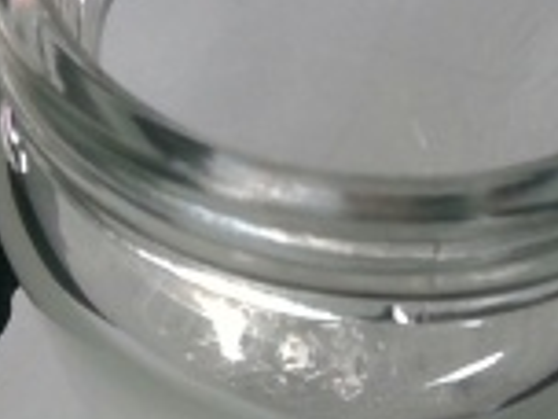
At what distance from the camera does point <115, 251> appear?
It's roughly 8 centimetres from the lens.

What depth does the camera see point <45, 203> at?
It's about 9 centimetres away.

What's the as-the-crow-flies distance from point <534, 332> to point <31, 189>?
roughly 6 centimetres

